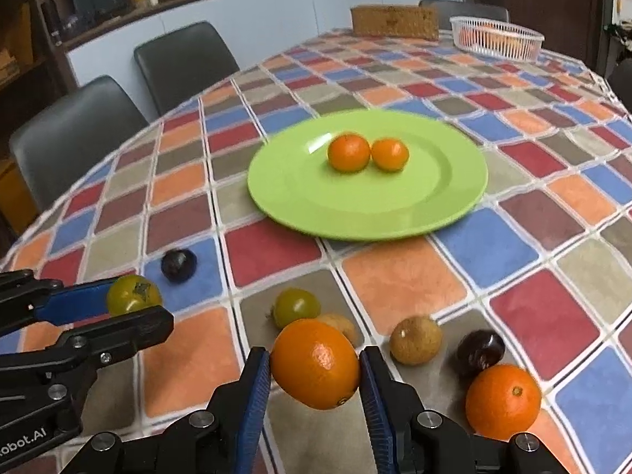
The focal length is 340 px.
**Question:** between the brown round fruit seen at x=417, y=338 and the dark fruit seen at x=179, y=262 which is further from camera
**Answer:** the dark fruit

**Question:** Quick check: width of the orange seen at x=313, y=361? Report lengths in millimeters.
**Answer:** 32 mm

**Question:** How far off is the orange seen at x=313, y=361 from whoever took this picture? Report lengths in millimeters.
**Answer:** 105 mm

